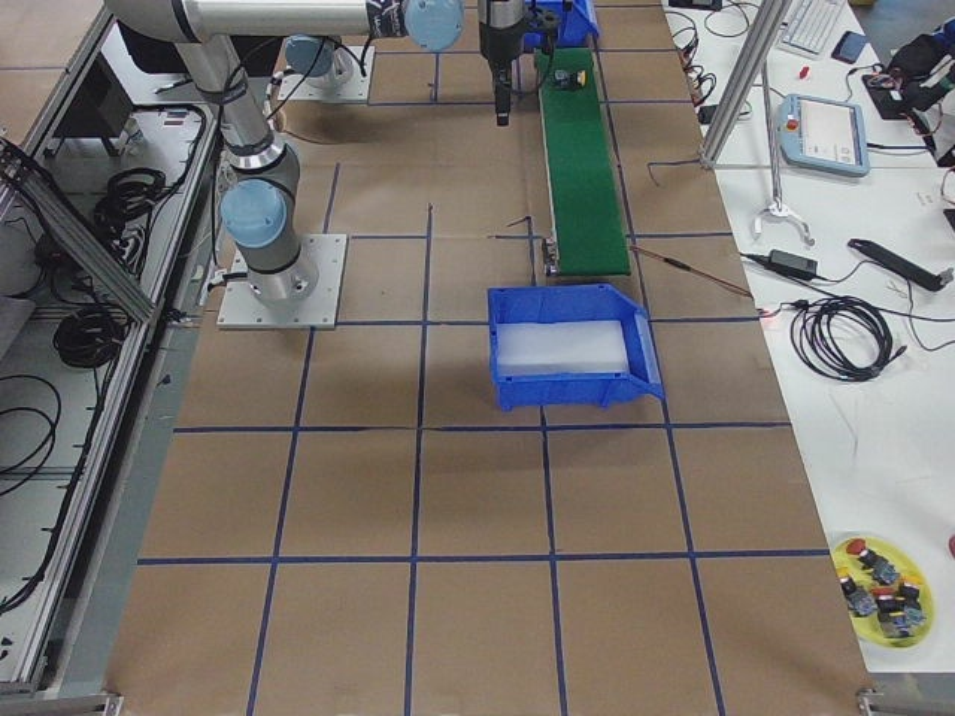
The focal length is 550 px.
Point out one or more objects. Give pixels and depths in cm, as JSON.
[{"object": "white keyboard", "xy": [809, 32], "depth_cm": 177.0}, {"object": "black power adapter", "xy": [802, 266], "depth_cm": 131.5}, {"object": "reacher grabber tool", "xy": [776, 208], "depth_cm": 142.4}, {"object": "aluminium frame post", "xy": [761, 35], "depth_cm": 110.8}, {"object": "black flat tool", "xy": [913, 272], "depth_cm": 131.9}, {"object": "teach pendant tablet", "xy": [827, 134], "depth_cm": 153.3}]
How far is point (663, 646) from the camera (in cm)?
87.5
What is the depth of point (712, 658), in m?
0.87
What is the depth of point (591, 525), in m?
0.97
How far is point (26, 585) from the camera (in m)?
1.53
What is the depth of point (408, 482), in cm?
101.0
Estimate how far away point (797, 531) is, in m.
0.96
